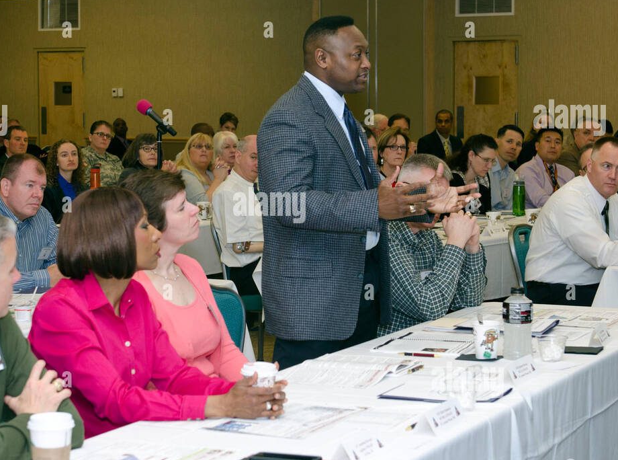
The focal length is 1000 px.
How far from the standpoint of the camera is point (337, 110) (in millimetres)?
3157

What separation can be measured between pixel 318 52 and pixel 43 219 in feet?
6.01

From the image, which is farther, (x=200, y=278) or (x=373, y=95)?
(x=373, y=95)

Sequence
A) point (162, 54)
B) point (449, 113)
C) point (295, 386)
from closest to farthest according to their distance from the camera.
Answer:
1. point (295, 386)
2. point (449, 113)
3. point (162, 54)

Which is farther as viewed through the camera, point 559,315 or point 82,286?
point 559,315

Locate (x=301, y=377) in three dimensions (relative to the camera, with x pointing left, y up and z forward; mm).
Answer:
(19, -389, 2640)

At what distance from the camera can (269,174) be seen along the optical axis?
10.1 feet

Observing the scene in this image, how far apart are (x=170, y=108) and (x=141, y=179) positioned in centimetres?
1285

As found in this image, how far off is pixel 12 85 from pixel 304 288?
48.6ft

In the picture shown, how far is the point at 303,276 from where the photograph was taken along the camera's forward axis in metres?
3.10

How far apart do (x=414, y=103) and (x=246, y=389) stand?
39.3 ft

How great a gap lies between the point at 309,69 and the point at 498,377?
3.87ft

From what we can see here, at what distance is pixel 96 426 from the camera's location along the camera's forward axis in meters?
2.40

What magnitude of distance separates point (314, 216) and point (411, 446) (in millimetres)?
1048

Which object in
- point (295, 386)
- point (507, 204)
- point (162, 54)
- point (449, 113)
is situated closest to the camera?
point (295, 386)

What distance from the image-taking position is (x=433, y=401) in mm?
2376

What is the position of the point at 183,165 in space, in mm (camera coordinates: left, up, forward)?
(1038, 529, 8227)

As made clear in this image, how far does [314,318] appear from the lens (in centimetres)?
309

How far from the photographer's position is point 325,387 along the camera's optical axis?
2.54 metres

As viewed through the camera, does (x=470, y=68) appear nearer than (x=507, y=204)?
No

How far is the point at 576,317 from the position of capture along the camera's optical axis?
349 cm

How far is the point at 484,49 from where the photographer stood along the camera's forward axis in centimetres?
1378

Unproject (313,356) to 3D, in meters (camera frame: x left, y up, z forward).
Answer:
(-0.01, -0.40, 3.16)
